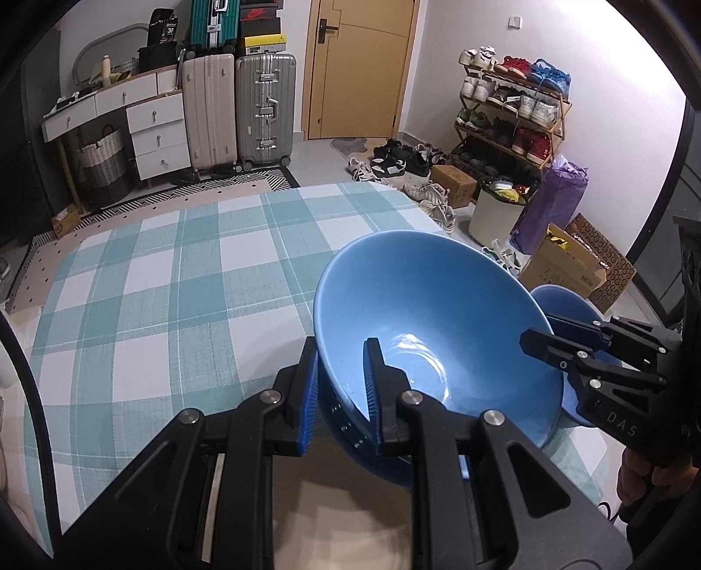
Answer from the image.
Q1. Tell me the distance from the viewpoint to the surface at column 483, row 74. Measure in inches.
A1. 52.6

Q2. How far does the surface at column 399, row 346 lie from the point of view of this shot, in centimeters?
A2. 21.8

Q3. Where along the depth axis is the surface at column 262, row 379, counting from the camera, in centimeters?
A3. 25.8

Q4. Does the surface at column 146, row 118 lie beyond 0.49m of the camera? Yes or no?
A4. yes

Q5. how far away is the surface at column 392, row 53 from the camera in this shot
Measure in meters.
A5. 1.981

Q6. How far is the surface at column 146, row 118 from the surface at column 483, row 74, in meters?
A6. 2.343

